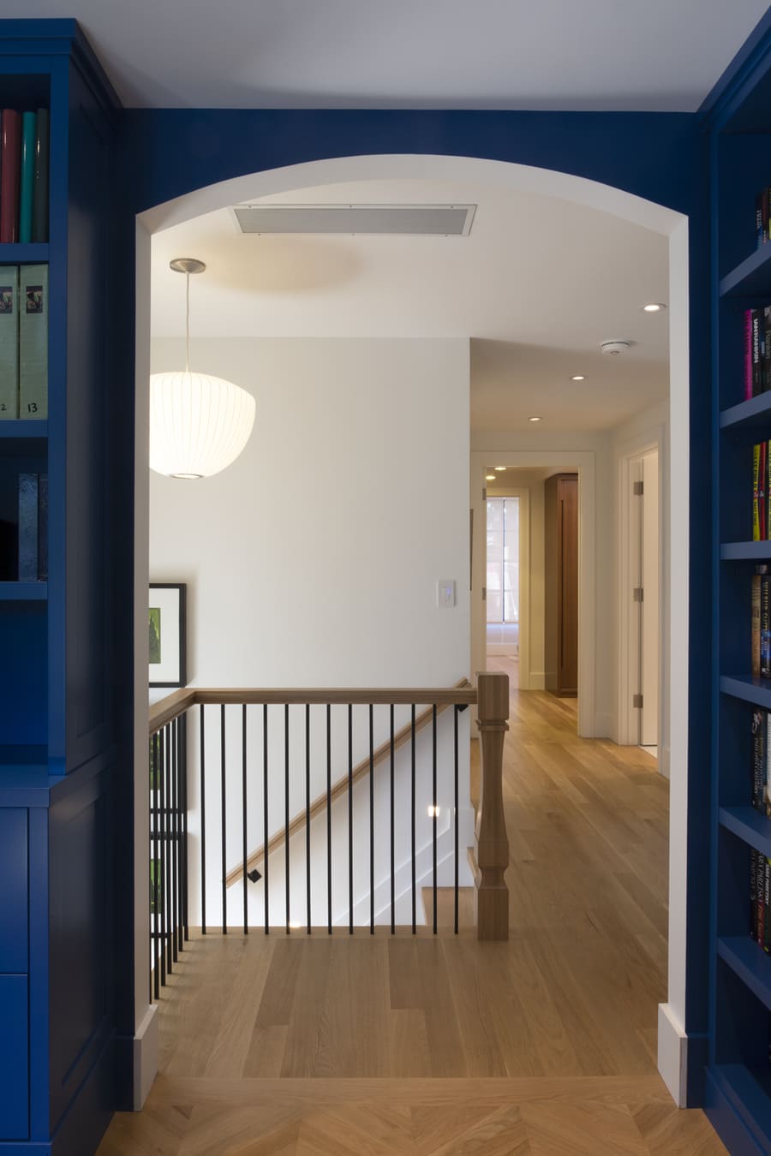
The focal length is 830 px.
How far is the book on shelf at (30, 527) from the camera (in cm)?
179.3
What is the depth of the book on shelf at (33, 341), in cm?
171.4
